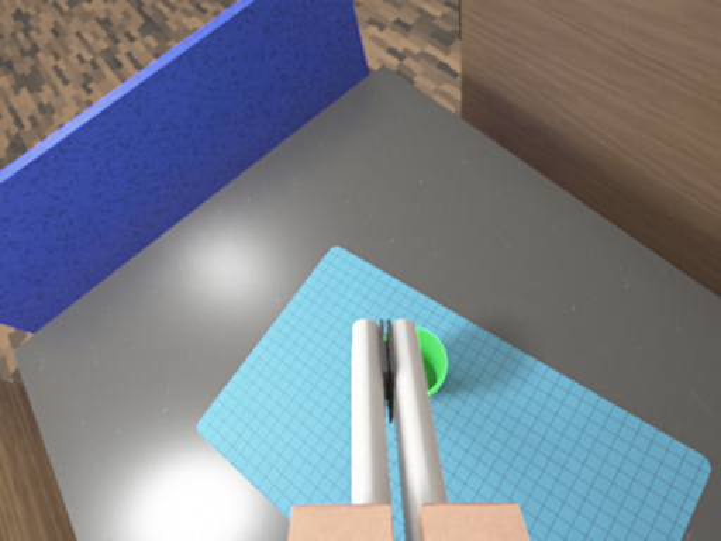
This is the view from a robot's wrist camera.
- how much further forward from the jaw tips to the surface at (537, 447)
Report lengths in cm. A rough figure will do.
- About 17 cm along the axis.
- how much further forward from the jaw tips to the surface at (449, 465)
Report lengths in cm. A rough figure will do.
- About 17 cm along the axis.
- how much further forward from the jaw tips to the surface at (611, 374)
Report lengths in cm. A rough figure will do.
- About 22 cm along the axis.
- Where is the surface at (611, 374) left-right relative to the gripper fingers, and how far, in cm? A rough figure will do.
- Maybe 27 cm right.
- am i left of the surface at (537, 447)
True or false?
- true
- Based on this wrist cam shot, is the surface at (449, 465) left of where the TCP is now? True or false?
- false
